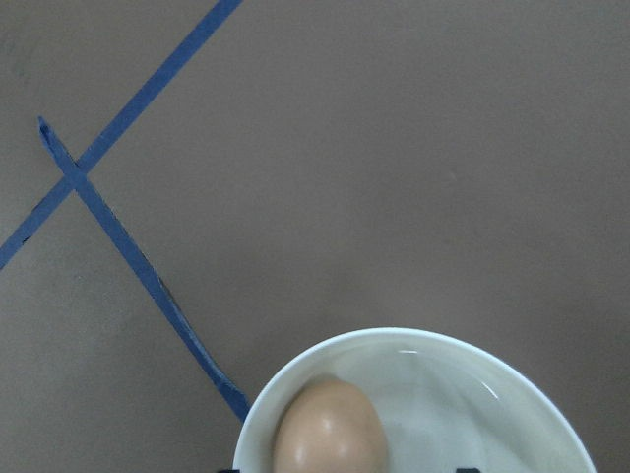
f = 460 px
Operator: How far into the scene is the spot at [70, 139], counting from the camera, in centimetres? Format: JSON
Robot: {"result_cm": 25}
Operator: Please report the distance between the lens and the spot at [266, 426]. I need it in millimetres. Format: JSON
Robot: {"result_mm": 175}
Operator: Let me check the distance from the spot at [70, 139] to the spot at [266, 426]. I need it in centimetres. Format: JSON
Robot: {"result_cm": 19}
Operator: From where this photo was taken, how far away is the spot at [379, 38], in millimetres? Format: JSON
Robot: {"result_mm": 205}
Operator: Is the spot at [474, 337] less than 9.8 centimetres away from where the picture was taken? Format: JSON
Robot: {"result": false}
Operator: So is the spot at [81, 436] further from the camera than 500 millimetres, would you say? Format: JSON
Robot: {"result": false}
